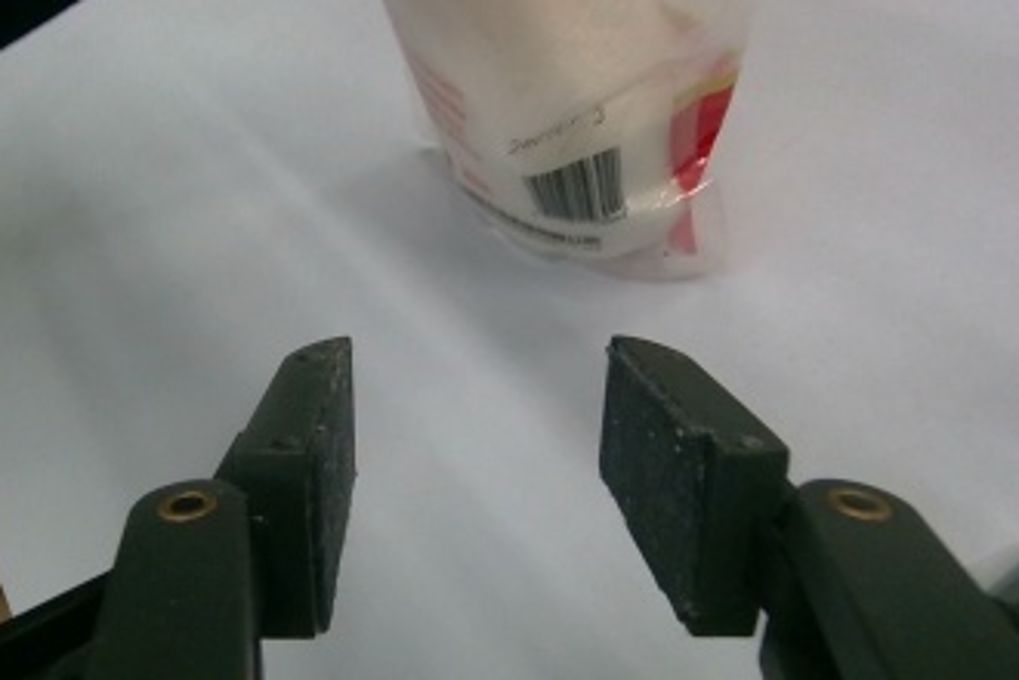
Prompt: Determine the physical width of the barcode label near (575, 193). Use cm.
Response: 2.1 cm

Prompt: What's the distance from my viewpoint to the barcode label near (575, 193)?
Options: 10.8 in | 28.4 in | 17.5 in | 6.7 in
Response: 6.7 in

